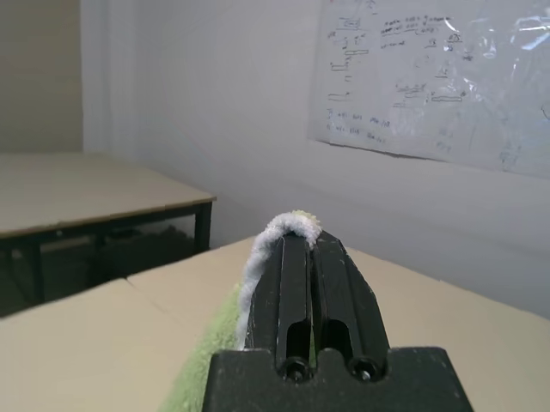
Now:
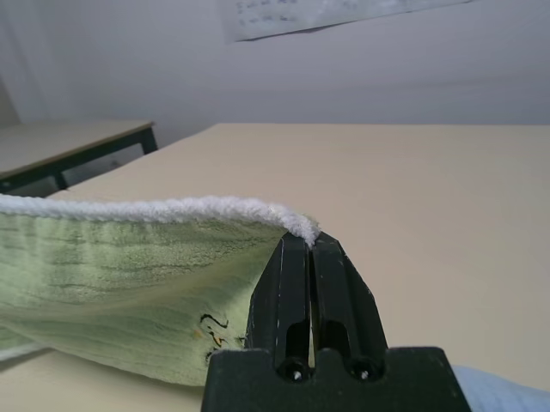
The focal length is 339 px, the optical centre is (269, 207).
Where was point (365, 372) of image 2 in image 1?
on the gripper
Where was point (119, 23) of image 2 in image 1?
[205, 91]
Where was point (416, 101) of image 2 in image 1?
[494, 257]
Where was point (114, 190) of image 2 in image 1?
[179, 303]
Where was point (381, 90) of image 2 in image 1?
[458, 234]
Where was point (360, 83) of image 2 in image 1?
[436, 220]
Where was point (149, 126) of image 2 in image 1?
[211, 201]
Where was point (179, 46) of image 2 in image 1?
[256, 128]
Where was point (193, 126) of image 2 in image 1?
[246, 203]
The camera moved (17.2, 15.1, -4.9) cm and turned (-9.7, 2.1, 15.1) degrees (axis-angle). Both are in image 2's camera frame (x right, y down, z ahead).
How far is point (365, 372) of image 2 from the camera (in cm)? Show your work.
In image 1: it moves with the camera, so can't triangulate
Depth by eye ~ 6.8 cm
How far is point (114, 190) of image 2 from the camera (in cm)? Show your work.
In image 1: (179, 303)
Lens distortion: small
Without the rotation = (179, 303) rotated by (9.7, -2.1, -15.1) degrees = (189, 265)
Parallax in x = 189 - 114 = 75 px
Pixels from centre = 189 - 269 = -80 px
Depth = (focal length * move right - pixels from centre * move ahead) / parallax = (339 * 17.2 - (-80) * (-4.9)) / 75 = (5830.8 - 392) / 75 = 5438.8 / 75 = 72.5 cm
